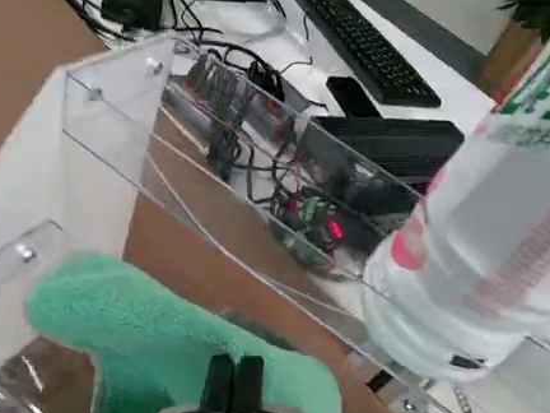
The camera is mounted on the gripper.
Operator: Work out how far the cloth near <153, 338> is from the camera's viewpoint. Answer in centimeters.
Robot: I'd say 15.5 cm.
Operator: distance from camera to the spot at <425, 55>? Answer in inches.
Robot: Its depth is about 39.8 in.
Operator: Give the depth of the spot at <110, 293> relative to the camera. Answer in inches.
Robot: Estimated at 6.3 in.
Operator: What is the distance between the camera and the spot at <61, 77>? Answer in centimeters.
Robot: Somewhere near 20.4 cm.
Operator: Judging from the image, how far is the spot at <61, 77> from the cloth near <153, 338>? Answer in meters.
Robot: Looks like 0.119 m.
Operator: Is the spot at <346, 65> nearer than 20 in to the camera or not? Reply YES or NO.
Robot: NO
